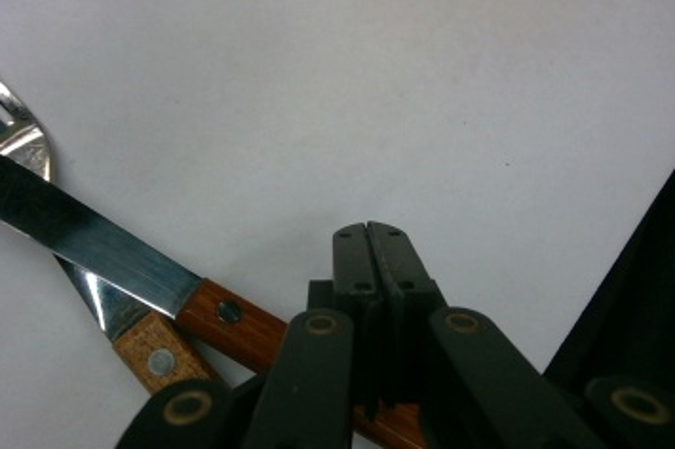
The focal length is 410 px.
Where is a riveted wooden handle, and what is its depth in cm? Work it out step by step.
Location: (162, 360)
Endpoints: (143, 385), (185, 343)
Size in the image = √((185 - 143)² + (385 - 343)²) = 59 px
Actual size ≈ 1.2 cm
Depth = focal length · actual size / size in the image = 410 · 1.2 / 59 = 8.3 cm
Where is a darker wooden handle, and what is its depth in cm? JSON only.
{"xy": [219, 316], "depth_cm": 8.6}
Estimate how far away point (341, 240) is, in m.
0.092
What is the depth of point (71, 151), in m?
0.110
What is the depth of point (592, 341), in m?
0.158
